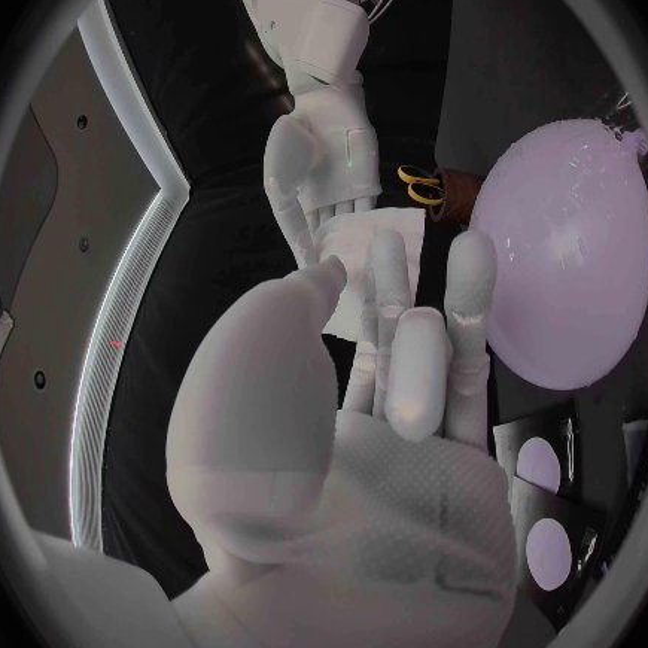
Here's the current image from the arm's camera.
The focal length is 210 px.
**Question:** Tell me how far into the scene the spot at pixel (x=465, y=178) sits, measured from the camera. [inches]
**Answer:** Depth: 10.5 inches.

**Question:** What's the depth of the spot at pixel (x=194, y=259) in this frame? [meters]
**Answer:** Around 1.024 meters.

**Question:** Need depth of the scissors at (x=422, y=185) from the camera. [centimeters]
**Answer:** Looks like 29.3 centimeters.

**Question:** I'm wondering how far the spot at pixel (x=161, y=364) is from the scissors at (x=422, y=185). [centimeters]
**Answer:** ~119.4 centimeters

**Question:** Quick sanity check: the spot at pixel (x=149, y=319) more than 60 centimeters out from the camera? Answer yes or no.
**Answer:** Yes.

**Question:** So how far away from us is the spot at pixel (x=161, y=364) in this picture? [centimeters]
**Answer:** I'd say 84.2 centimeters.

